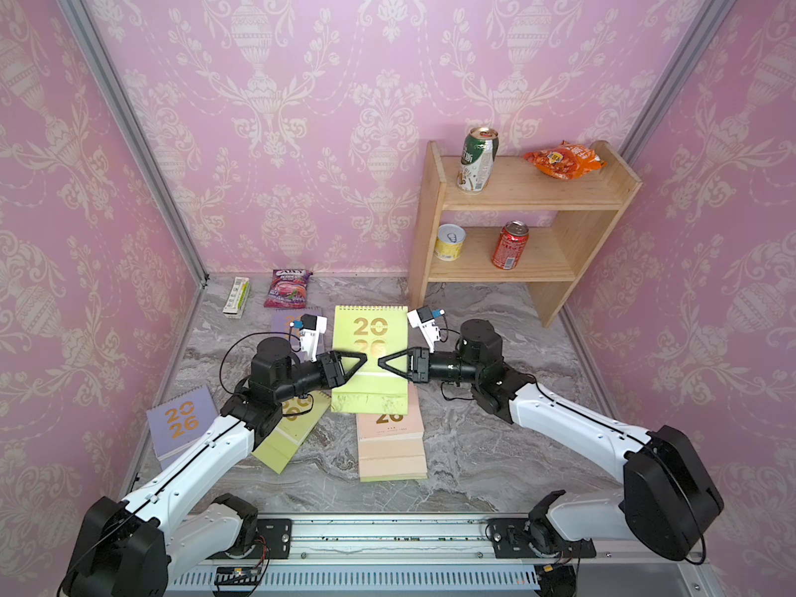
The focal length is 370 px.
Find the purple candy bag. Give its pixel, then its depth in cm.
(287, 289), 114.6 cm
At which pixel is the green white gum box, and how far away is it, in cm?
(235, 303), 109.5 cm
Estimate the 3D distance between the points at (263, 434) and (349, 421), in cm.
35.6
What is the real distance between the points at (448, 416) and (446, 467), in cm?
12.4
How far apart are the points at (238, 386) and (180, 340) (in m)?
0.616
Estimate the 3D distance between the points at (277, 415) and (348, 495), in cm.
32.4
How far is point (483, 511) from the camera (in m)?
0.791
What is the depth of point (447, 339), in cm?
72.1
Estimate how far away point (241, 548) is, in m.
0.679
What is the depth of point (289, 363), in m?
0.620
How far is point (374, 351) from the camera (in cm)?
74.2
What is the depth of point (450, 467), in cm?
84.6
